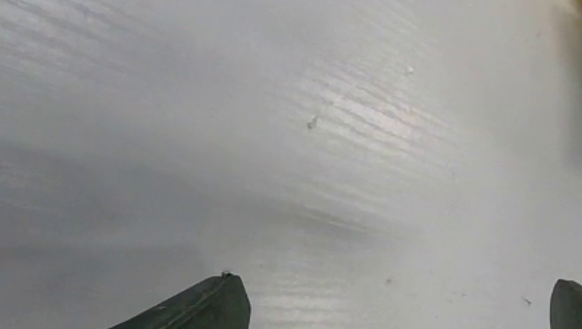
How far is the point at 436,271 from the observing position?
23.3 centimetres

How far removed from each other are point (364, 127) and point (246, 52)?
4.7cm

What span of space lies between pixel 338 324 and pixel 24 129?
11.6 centimetres

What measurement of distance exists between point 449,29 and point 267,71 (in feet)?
0.235

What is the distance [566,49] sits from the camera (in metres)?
0.245

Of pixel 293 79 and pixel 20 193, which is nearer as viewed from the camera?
pixel 20 193

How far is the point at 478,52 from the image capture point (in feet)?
0.723

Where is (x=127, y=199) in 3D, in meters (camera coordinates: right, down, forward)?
(-0.042, 0.010, 0.170)

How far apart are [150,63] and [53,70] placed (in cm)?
2.2

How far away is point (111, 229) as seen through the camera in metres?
0.170

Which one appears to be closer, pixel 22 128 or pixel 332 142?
pixel 22 128

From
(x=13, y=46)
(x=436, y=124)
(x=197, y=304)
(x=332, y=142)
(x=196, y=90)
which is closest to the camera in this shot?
(x=197, y=304)

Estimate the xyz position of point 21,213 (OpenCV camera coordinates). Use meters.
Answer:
(-0.063, 0.012, 0.159)

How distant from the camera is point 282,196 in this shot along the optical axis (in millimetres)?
192

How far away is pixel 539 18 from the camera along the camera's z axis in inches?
9.16

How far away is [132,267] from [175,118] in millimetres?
42

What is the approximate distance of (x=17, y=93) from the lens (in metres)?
0.154

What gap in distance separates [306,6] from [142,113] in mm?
56

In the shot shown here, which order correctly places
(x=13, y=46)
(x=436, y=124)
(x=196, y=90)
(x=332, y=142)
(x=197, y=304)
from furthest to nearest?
(x=436, y=124)
(x=332, y=142)
(x=196, y=90)
(x=13, y=46)
(x=197, y=304)

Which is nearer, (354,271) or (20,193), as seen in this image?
(20,193)

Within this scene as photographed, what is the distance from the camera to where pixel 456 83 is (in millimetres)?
218

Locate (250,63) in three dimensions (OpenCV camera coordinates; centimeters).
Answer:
(-1.0, -2.8, 17.9)

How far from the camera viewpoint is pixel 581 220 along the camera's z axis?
277 millimetres
